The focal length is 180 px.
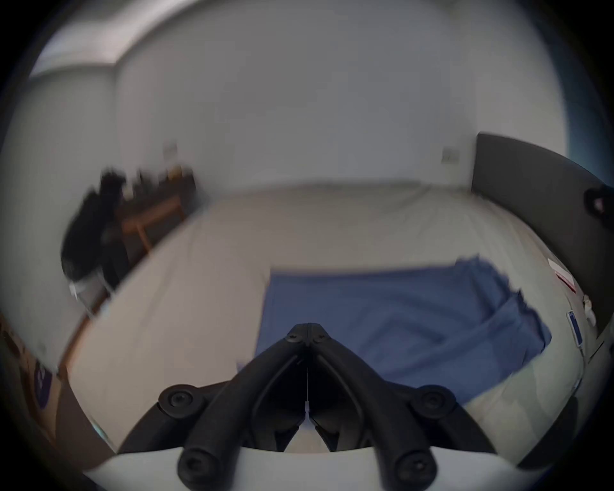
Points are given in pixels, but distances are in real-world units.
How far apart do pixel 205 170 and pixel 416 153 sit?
1564mm

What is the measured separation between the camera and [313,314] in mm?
351

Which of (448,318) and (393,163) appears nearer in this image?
(448,318)

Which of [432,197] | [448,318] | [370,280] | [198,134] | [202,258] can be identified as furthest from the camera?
[198,134]

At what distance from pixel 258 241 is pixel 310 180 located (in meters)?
0.766

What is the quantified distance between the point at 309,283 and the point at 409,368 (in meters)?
0.285

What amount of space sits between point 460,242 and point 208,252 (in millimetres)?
903

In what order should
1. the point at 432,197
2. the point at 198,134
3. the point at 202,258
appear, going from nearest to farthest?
the point at 202,258
the point at 432,197
the point at 198,134

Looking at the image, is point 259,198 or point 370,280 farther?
point 259,198

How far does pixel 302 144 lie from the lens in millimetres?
1070

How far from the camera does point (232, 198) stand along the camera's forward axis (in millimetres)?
1130

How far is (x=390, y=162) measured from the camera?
1.090 metres

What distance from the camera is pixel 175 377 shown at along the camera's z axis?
0.227 metres

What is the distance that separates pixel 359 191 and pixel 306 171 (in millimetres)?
420

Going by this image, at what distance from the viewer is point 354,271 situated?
44.6 centimetres

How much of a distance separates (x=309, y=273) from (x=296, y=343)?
37.4 centimetres

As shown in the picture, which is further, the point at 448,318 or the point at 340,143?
the point at 340,143

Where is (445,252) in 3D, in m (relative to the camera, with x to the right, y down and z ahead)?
(0.432, 0.019, 0.460)

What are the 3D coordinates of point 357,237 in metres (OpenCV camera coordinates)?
(0.161, -0.027, 0.576)

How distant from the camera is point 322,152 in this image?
3.598 ft

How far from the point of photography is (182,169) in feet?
3.753

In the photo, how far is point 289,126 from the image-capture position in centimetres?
100.7

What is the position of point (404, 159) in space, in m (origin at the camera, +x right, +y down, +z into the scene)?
(0.681, -0.610, 1.063)
